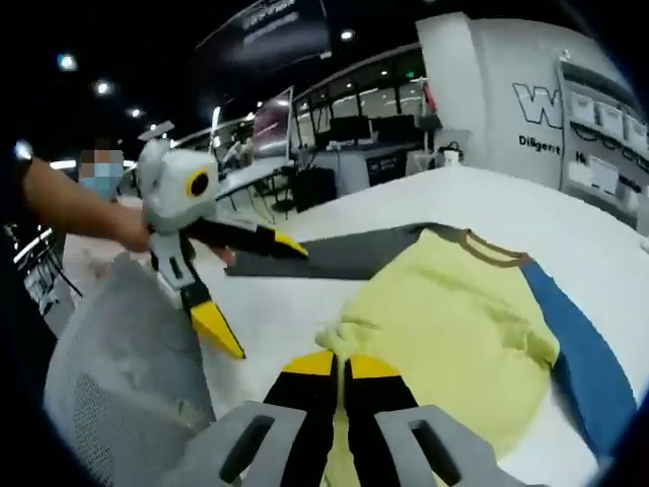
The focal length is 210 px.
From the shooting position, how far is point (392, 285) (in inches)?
9.46

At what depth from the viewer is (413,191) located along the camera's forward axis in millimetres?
600

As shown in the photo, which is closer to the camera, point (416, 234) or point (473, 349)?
point (473, 349)

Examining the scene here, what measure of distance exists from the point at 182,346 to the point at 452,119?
108.26 inches

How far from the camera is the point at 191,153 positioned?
152 millimetres

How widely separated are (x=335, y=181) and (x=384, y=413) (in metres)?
2.587

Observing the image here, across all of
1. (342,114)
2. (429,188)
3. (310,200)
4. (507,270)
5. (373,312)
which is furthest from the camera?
(342,114)

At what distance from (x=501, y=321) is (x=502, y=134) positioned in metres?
2.606

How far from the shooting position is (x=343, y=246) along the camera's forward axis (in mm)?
384

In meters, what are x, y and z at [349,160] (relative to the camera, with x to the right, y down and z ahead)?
(0.139, -0.983, 2.134)

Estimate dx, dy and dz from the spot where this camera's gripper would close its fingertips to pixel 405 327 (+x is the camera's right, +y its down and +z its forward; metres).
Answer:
(0.058, 0.019, 0.071)

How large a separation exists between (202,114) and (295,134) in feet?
9.355

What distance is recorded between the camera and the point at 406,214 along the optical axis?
460 millimetres

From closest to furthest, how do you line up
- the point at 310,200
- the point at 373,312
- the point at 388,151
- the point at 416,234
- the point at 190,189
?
the point at 190,189
the point at 373,312
the point at 416,234
the point at 388,151
the point at 310,200

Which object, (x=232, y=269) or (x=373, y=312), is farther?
(x=232, y=269)

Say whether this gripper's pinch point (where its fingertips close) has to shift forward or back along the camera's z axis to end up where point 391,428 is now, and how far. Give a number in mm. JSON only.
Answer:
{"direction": "back", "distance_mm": 82}

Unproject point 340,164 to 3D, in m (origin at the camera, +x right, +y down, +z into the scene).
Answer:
(0.044, -0.994, 2.276)

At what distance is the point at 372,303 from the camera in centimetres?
22.2

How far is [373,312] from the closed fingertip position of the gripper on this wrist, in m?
0.089

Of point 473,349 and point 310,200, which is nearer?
point 473,349

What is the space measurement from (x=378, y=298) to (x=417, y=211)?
313mm

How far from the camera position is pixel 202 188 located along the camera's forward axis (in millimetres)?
164

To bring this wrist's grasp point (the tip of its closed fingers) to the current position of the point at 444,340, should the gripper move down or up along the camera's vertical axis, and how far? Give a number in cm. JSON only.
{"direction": "down", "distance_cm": 3.1}

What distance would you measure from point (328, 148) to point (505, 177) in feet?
7.249

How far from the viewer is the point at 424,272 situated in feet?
0.831

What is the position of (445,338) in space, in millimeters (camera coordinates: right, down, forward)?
(109, 85, 181)

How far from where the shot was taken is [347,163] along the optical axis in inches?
85.98
